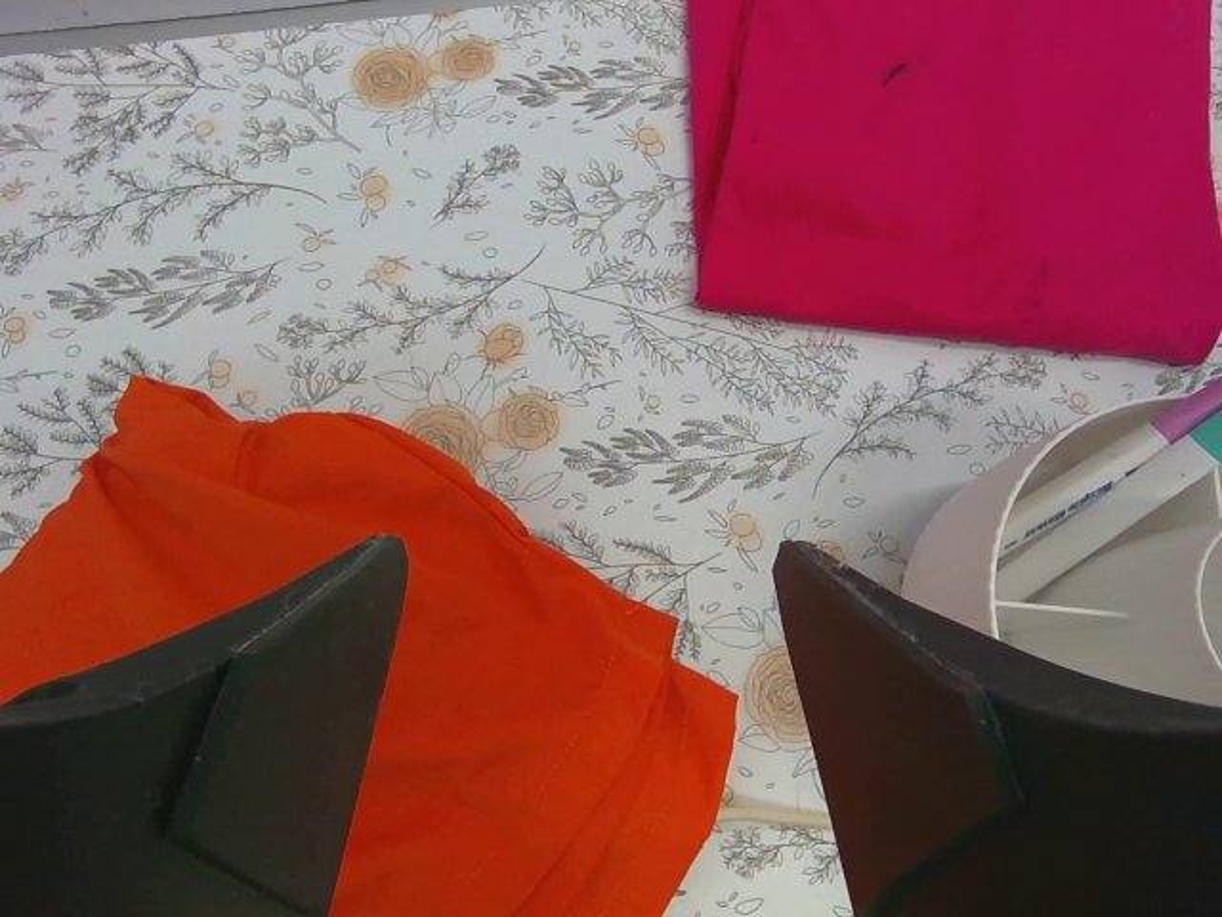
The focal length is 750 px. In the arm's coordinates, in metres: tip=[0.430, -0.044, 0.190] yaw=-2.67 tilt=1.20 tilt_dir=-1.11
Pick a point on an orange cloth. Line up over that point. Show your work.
Orange cloth: pixel (548, 759)
Going straight down, the gripper lands at: (580, 630)
Offset right in the picture ≈ -0.010 m
Offset up in the picture ≈ -0.044 m
Picture right, in the arm's axes = (cos(yaw), sin(yaw)) = (cos(-2.67), sin(-2.67)) = (-0.891, -0.454)
Picture up, in the arm's axes = (-sin(yaw), cos(yaw)) = (0.454, -0.891)
Move = offset right × picture right + offset up × picture up = -0.010 × (-0.891, -0.454) + (-0.044) × (0.454, -0.891) = (-0.011, 0.044) m
Goal = tip + move = (0.430, -0.044) + (-0.011, 0.044) = (0.419, 0.000) m
Length of the move = √((-0.011)² + 0.044²) = 0.045 m
Lined up before moving (within 0.02 m)? 0.045 ≥ 0.02, so no
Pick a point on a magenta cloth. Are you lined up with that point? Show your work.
Magenta cloth: pixel (965, 170)
Going straight down, the gripper lands at: (580, 630)
Offset right in the picture ≈ 0.178 m
Offset up in the picture ≈ 0.213 m
Picture right, in the arm's axes = (cos(yaw), sin(yaw)) = (cos(-2.67), sin(-2.67)) = (-0.891, -0.454)
Picture up, in the arm's axes = (-sin(yaw), cos(yaw)) = (0.454, -0.891)
Move = offset right × picture right + offset up × picture up = 0.178 × (-0.891, -0.454) + 0.213 × (0.454, -0.891) = (-0.062, -0.271) m
Goal = tip + move = (0.430, -0.044) + (-0.062, -0.271) = (0.368, -0.315) m
Length of the move = √((-0.062)² + (-0.271)²) = 0.278 m
Lined up (within 0.02 m)? 0.278 ≥ 0.02, so no
